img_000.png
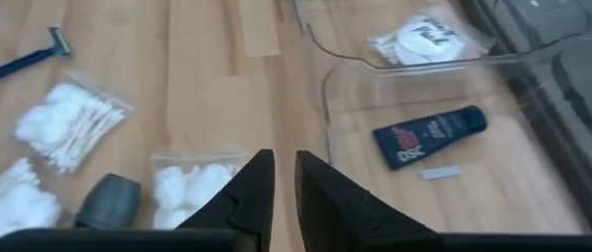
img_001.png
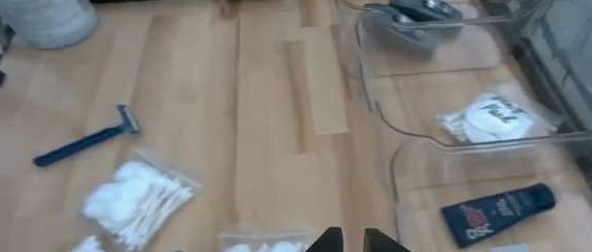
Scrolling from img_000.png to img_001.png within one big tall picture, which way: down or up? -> up
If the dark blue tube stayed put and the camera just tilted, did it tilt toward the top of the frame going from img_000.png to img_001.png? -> yes
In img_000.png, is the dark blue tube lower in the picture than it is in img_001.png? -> no
